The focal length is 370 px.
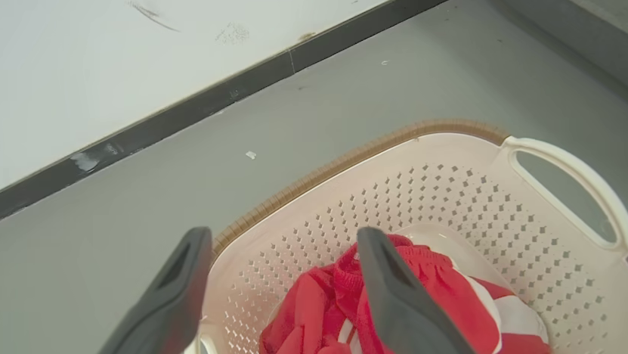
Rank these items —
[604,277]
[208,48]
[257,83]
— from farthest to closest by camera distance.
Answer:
[257,83], [208,48], [604,277]

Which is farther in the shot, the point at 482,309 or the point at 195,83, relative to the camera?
the point at 195,83

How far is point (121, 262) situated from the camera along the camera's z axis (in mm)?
462

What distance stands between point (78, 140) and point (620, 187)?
697 millimetres

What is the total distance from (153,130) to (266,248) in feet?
1.127

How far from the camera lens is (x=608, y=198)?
24.3 cm

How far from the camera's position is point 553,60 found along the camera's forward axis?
536mm

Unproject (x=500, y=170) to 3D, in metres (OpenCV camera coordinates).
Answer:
(0.155, -0.005, 0.314)

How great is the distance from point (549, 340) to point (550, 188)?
0.185 metres

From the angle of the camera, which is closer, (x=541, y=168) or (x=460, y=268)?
(x=460, y=268)

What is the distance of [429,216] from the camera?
1.325 feet

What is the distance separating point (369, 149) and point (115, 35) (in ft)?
1.141

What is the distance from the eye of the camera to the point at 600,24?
40.5cm

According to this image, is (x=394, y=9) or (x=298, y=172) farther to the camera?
(x=394, y=9)

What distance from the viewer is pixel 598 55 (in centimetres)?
44.2

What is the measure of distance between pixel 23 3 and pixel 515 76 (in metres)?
0.614

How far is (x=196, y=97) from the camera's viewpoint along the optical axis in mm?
557

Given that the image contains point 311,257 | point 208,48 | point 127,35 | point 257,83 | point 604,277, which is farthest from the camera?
point 257,83

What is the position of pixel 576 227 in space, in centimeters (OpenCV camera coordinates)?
(18.9, 3.7, 27.1)

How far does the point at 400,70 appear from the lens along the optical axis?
0.577m

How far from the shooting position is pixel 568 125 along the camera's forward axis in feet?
1.571

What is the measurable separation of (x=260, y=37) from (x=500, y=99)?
345 millimetres

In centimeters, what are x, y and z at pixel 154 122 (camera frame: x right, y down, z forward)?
(-24.3, -8.2, 55.3)
